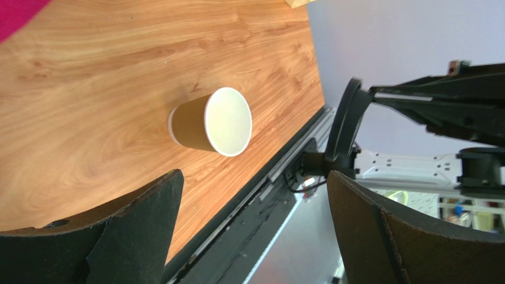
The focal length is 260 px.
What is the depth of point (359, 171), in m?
0.570
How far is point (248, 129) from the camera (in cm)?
36.6
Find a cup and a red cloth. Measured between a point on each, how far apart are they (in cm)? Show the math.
Cup: at (211, 120), depth ≈ 30.7 cm
Red cloth: at (20, 15), depth ≈ 22.2 cm
Gap in the image plane ≈ 17.4 cm
Depth gap = 30.7 - 22.2 = 8.5 cm
Total distance = sqrt(gap in the image plane^2 + depth gap^2) = sqrt(17.4^2 + 8.5^2) = 19.4 cm
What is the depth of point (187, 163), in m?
0.386
